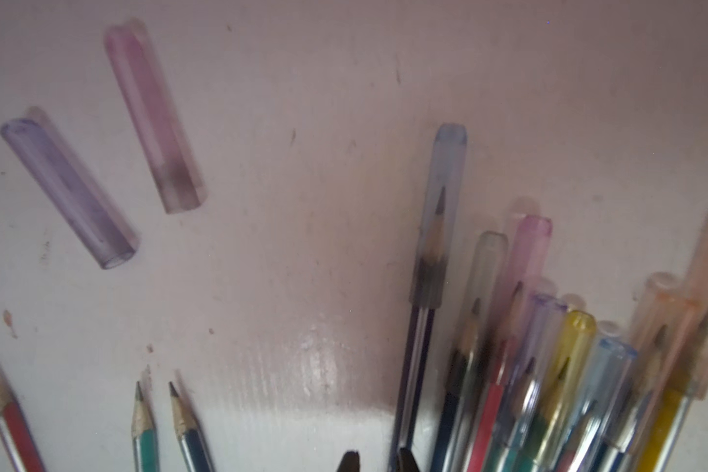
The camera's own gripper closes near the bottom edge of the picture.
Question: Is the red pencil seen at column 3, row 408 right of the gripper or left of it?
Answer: That's left.

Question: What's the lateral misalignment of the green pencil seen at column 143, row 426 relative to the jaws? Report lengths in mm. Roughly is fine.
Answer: 93 mm to the left, approximately.

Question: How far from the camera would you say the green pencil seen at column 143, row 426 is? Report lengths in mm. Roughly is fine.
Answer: I'd estimate 127 mm.

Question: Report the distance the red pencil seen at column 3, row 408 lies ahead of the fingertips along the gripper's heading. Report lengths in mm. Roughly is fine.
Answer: Approx. 34 mm.

